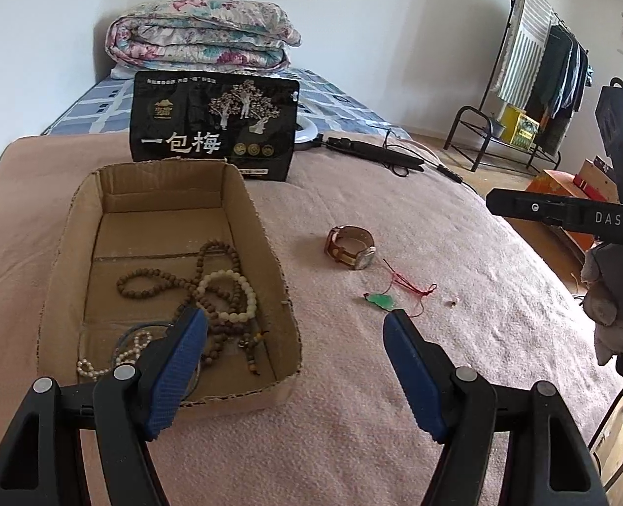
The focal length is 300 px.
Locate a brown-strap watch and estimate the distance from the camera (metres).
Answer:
(353, 248), 0.366 metres

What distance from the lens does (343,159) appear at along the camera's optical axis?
1.841 feet

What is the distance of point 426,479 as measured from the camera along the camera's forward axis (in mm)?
180

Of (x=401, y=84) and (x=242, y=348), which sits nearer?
(x=242, y=348)

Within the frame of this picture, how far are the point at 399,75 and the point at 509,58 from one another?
813mm

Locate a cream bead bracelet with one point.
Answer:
(237, 297)

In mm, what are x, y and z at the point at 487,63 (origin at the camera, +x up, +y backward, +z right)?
(1458, -1767, 1438)

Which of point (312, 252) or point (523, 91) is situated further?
point (523, 91)

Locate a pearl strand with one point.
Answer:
[129,355]

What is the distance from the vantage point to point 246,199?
29.0 centimetres

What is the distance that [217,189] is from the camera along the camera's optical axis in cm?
34.5

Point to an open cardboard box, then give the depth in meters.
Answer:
[65,258], 0.187 meters

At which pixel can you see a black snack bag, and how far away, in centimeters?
(215,132), 38.2 centimeters

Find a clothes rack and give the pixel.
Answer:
(533, 71)

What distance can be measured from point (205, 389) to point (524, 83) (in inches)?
98.13

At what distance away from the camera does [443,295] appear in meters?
0.340

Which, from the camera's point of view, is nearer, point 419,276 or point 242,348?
point 242,348

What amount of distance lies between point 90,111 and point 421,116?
208.4 cm

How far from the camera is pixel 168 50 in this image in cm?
81.5

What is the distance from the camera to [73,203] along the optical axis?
0.711 feet

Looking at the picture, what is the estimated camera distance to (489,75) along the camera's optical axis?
6.053ft

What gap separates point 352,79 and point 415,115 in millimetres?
610

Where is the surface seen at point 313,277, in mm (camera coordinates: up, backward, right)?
(-26, -314, 3)
